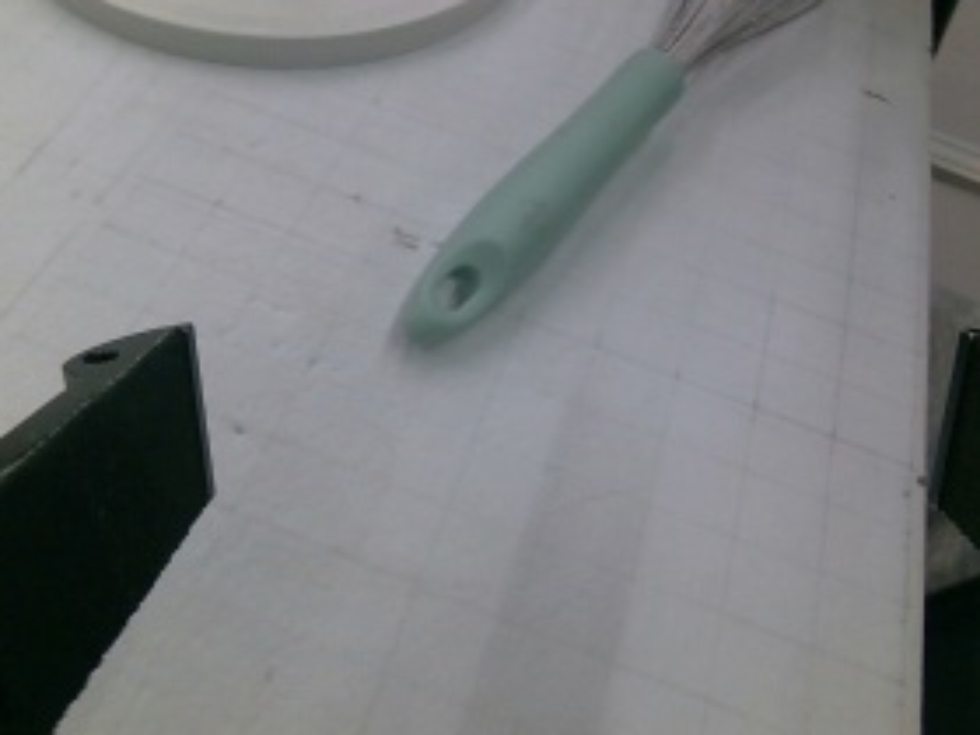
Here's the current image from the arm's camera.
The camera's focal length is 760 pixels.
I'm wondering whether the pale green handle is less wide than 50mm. yes
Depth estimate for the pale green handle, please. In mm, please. About 205mm.
